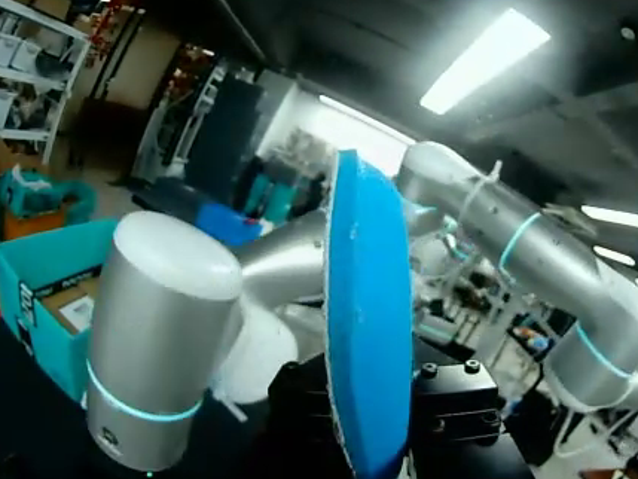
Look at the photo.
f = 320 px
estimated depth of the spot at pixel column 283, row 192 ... 2.13 metres
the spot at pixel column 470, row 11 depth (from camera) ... 1.85 metres
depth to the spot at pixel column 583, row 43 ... 1.33 metres
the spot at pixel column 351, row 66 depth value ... 4.26 metres
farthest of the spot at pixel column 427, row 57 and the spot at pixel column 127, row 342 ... The spot at pixel column 427, row 57
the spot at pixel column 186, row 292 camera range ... 0.15 metres
